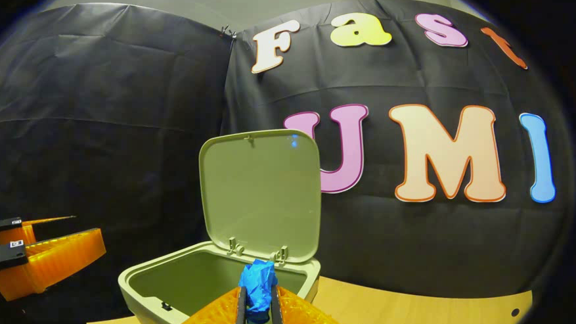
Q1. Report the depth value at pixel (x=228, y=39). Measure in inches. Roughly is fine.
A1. Around 39 in.

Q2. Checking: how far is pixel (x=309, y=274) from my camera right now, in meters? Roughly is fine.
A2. 0.23 m from the camera.

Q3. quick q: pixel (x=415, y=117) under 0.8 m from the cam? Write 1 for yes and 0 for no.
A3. 1

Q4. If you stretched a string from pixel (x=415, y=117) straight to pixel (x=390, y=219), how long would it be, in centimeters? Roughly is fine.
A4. It's about 36 cm.

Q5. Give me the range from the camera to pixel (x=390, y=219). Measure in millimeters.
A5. Roughly 556 mm from the viewpoint.

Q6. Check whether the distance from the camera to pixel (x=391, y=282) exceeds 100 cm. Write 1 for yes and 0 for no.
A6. 0

